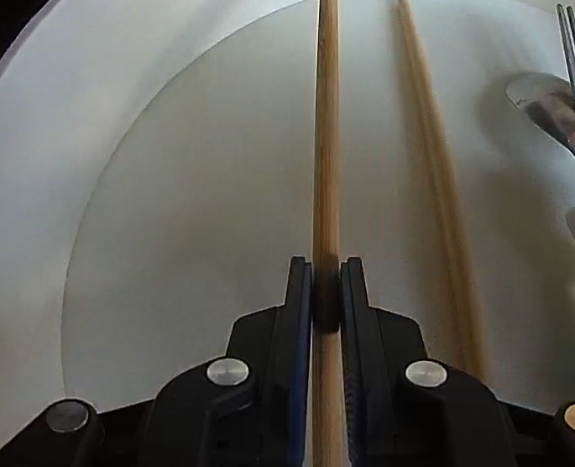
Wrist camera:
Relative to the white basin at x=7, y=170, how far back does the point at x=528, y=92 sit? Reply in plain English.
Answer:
Something like 1.9 inches.
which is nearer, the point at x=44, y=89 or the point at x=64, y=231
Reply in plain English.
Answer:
Closer: the point at x=44, y=89
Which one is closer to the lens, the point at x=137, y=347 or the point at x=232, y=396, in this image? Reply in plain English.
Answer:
Going with the point at x=232, y=396.
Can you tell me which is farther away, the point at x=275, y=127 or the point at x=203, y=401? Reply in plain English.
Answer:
The farther one is the point at x=275, y=127.
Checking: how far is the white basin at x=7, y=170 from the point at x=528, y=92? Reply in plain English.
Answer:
6.5 inches
